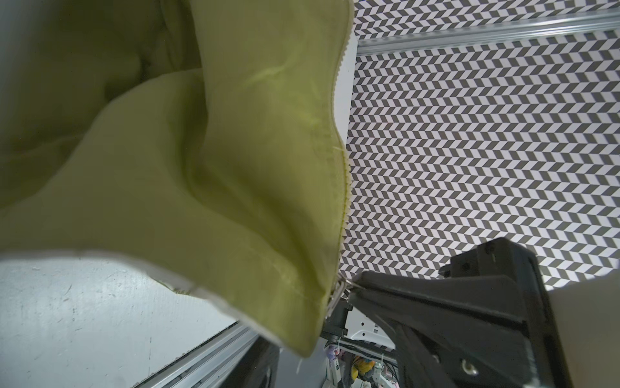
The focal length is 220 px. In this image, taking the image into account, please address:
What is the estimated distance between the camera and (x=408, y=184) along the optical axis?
0.76 meters

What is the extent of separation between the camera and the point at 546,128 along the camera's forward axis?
1.939ft

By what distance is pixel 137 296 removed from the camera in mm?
247

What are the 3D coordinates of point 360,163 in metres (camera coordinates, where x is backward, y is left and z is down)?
(-0.811, -0.109, -0.163)

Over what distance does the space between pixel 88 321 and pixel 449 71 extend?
89.9cm

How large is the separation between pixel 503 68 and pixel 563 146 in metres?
0.26

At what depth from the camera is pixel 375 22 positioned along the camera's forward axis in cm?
71.4

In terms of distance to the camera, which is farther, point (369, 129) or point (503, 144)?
point (369, 129)

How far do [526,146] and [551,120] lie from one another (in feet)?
0.26

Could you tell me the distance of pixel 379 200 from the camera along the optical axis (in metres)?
0.81

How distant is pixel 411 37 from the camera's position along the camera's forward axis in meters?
0.68

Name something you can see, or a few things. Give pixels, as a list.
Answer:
- fabric (234,167)

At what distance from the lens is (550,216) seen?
1.986ft

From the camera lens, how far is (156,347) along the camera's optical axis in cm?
26.5

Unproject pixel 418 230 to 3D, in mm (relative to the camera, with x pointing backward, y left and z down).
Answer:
(-763, -300, 63)

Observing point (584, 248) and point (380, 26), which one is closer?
point (584, 248)

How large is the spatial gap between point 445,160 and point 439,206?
14.0cm
